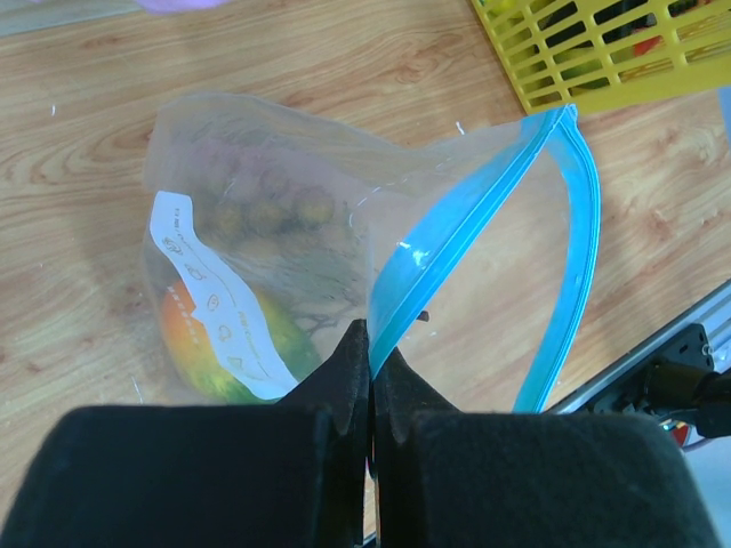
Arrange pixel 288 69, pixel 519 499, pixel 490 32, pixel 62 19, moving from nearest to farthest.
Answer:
pixel 519 499 < pixel 62 19 < pixel 288 69 < pixel 490 32

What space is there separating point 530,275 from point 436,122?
178 mm

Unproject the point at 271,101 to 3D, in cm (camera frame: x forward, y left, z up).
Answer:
(34.7, 7.9, 13.8)

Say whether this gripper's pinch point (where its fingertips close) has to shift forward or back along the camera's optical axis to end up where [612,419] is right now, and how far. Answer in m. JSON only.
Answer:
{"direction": "back", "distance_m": 0.115}

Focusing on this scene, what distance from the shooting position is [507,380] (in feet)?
1.457

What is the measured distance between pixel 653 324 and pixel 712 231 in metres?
0.153

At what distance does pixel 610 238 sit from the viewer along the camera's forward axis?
1.611 ft

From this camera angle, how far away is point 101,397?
0.312 m

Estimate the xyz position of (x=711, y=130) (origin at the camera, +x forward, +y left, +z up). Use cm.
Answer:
(54.8, -42.1, 18.3)

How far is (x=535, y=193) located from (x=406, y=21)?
0.203 meters

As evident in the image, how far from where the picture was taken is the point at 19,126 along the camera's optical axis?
0.288m

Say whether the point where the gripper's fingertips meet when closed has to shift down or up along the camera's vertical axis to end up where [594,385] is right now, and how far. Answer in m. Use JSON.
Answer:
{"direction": "down", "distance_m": 0.100}

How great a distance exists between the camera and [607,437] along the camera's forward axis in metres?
0.033

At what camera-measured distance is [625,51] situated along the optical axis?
1.030ft

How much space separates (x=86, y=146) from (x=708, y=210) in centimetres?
66.7

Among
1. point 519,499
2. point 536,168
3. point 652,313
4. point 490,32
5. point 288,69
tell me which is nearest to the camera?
point 519,499

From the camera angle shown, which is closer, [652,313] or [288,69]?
[288,69]

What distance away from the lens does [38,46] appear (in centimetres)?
29.0

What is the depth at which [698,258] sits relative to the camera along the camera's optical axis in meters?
0.549

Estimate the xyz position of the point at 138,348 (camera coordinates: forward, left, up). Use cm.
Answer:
(31.9, 16.8, -5.1)

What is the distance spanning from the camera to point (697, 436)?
1.769 ft

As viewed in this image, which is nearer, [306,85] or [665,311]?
[306,85]

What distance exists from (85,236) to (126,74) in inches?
4.61

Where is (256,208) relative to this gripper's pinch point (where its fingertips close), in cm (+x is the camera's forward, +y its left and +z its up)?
(18.2, 8.6, 7.0)

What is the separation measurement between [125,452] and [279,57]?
1.217 ft

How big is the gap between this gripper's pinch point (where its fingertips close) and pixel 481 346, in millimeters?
305

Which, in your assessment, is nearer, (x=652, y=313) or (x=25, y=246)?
(x=25, y=246)
